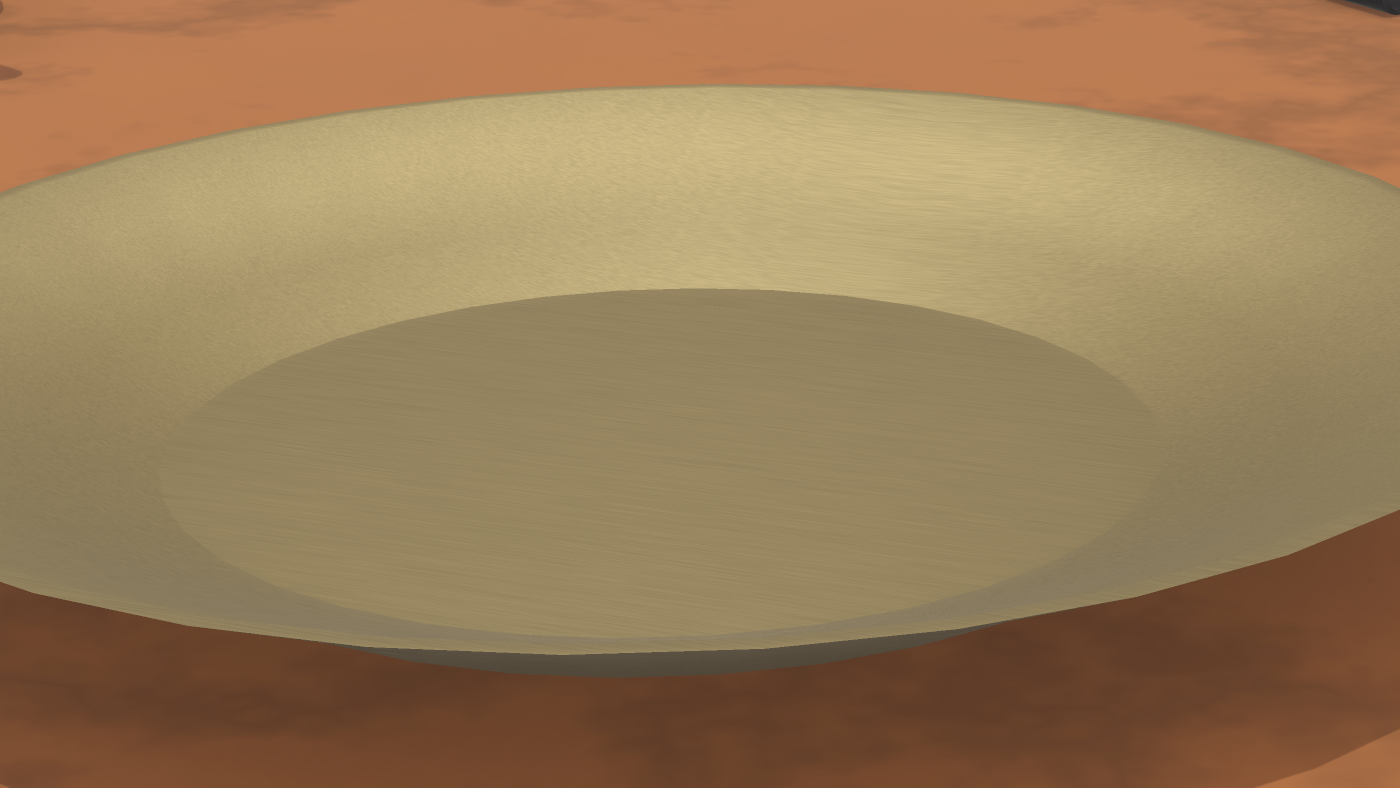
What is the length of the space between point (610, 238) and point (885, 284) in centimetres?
4.9

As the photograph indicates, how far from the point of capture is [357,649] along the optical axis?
16.48 inches

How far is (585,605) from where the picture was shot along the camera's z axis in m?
0.433

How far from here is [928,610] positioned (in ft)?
1.390

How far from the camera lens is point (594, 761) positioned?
1.308ft

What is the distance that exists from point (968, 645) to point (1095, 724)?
0.090 feet

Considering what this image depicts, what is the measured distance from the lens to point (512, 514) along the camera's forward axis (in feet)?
1.520

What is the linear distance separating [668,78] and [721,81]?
1.2 centimetres

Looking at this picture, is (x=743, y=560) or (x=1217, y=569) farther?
(x=743, y=560)

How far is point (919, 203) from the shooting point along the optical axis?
568 mm

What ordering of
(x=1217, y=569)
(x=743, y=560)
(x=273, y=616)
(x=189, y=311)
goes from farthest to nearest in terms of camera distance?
(x=189, y=311) → (x=743, y=560) → (x=273, y=616) → (x=1217, y=569)

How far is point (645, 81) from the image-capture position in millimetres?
704

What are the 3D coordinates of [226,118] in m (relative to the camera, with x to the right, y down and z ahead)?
(-0.095, -0.055, 0.684)

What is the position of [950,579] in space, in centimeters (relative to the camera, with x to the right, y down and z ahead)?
(3.2, 2.4, 43.8)

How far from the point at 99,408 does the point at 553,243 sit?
0.098 metres

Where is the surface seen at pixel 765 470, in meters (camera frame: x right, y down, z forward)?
(0.009, 0.011, 0.477)

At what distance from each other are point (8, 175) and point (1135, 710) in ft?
1.023

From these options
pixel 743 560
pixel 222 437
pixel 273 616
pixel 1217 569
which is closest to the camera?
pixel 1217 569

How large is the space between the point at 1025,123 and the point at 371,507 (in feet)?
0.526

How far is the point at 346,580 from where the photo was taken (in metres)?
0.442

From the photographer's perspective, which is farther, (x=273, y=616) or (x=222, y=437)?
(x=222, y=437)

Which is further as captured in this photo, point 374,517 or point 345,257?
point 345,257

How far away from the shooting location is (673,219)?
1.879ft
